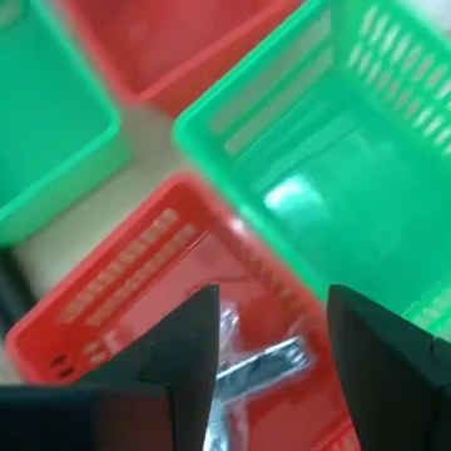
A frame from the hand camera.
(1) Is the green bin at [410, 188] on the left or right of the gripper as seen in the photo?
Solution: Right
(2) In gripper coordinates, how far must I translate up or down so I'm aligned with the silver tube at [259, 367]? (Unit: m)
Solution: Down by 0.081 m
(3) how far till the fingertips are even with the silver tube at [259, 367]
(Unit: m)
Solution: 0.074 m
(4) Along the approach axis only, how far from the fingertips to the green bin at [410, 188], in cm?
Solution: 11.6 cm
